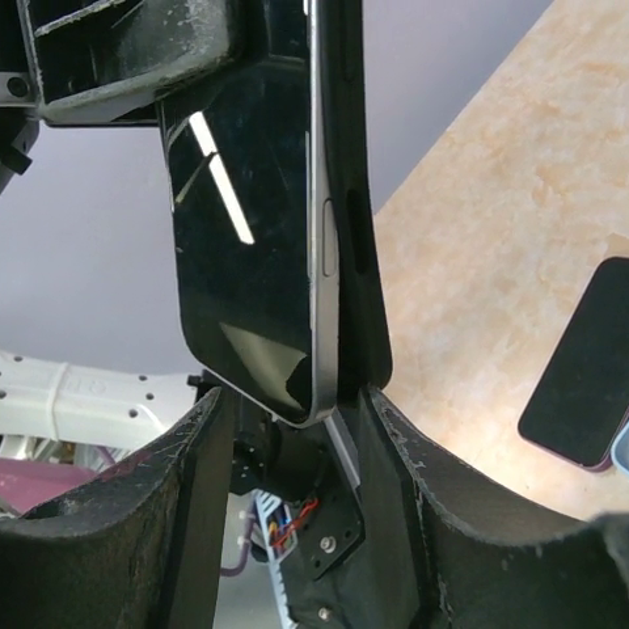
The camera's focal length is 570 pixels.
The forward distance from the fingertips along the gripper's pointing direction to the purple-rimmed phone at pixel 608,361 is 13.7 cm.
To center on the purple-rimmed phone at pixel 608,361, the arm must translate right.
